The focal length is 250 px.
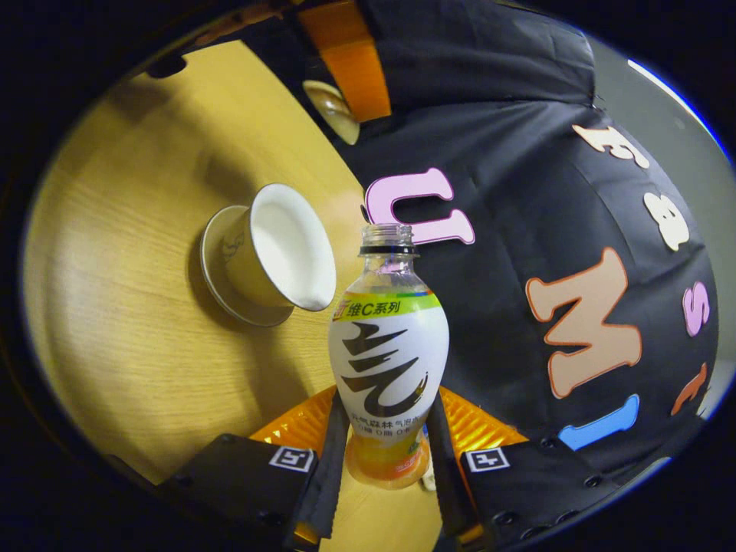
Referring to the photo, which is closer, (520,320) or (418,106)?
(520,320)

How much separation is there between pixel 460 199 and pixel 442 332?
763 mm

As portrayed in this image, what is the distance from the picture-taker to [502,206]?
0.669 m

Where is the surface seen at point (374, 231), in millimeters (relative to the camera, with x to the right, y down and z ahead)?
(3, -24, 114)

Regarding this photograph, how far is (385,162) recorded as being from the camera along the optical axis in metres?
0.788

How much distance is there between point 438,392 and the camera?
0.388ft

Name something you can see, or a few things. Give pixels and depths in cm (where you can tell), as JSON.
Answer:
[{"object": "bottle", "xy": [389, 360], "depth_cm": 9.4}, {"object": "desk", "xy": [130, 307]}]

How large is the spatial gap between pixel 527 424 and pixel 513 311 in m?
0.399

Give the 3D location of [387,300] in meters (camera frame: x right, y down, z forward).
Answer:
(0.008, 0.012, 0.102)

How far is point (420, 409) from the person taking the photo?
0.326ft

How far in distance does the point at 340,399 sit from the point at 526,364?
640 millimetres

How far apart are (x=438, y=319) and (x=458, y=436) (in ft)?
0.202

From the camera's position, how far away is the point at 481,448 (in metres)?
0.066

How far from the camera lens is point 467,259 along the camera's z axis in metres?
0.686

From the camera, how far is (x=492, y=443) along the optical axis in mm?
69

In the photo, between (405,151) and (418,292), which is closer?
(418,292)

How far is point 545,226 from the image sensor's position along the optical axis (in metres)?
0.583

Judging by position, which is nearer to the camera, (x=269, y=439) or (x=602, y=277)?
(x=269, y=439)
